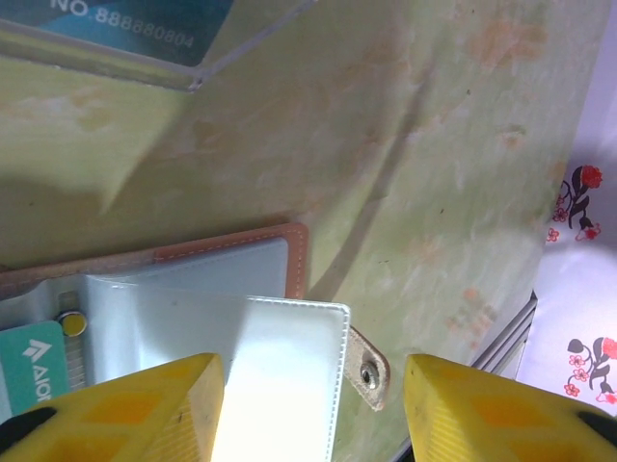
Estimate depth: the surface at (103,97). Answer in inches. 3.4 inches
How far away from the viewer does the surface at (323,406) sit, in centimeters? 10.6 centimeters
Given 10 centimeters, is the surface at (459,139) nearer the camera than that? nope
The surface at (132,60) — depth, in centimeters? 8.3 centimeters
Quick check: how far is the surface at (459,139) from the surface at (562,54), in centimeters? 19.7 centimeters
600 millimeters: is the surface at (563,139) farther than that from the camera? nope
